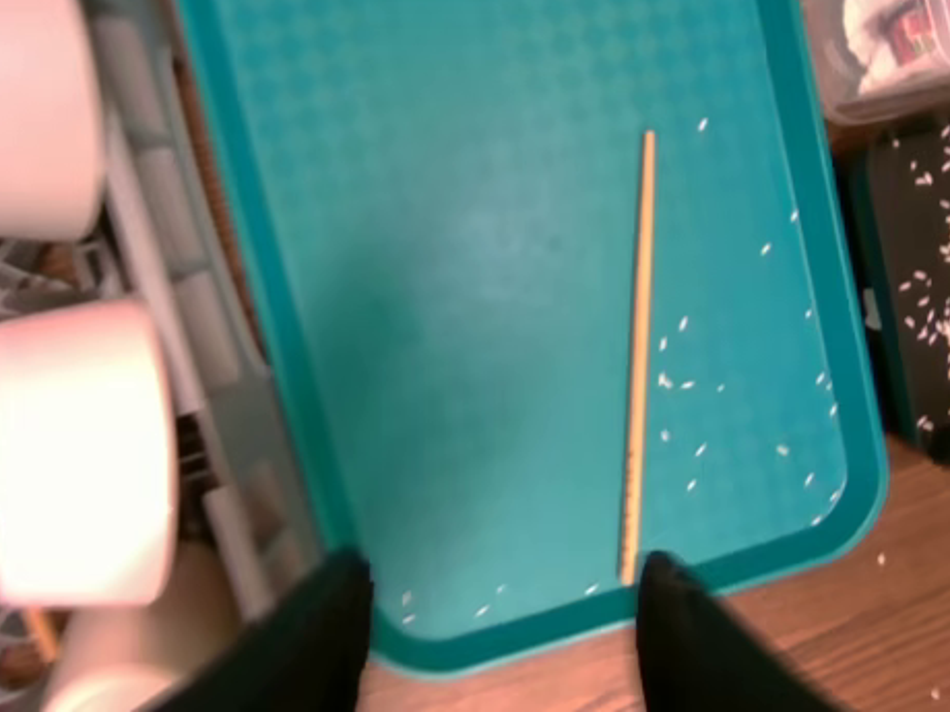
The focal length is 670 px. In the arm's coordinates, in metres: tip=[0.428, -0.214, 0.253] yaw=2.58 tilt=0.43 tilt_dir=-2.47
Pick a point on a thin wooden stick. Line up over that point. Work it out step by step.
Thin wooden stick: pixel (632, 508)
Where the gripper would land: (427, 383)
Error right in the picture ≈ 0.111 m
Error up in the picture ≈ -0.070 m
Picture right, in the arm's axes = (cos(yaw), sin(yaw)) = (cos(2.58), sin(2.58)) = (-0.846, 0.533)
Picture up, in the arm's axes = (-sin(yaw), cos(yaw)) = (-0.533, -0.846)
Move = error right · picture right + error up · picture up = 0.111 · (-0.846, 0.533) + (-0.070) · (-0.533, -0.846) = (-0.057, 0.118) m
Goal = tip + move = (0.428, -0.214) + (-0.057, 0.118) = (0.371, -0.096) m
Length of the move = √((-0.057)² + 0.118²) = 0.131 m
Lined up already (within 0.02 m)? 0.131 ≥ 0.02, so no
